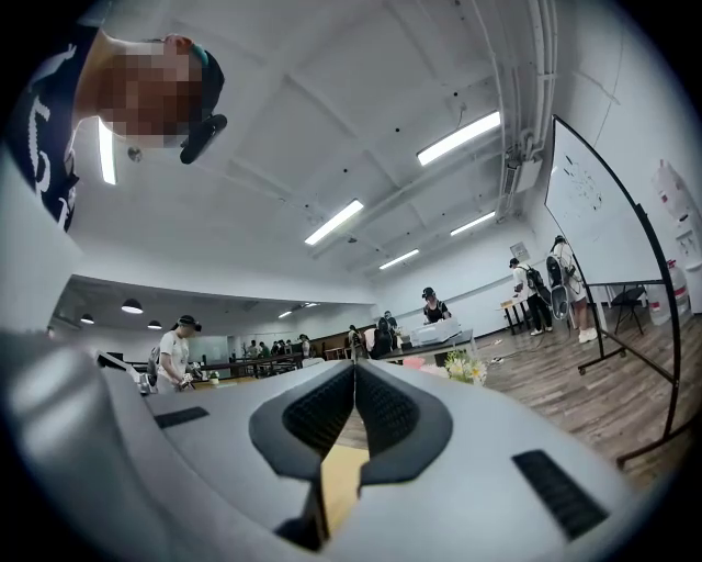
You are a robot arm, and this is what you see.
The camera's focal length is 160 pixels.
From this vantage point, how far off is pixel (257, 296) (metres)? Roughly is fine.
2.95 m.
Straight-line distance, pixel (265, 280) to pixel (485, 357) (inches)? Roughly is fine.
185 in.
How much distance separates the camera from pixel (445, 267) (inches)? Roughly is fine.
199 in.
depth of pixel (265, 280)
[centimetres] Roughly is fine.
323 cm.
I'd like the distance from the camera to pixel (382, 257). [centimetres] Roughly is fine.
527 cm.
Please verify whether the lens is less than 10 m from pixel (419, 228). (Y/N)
Y.
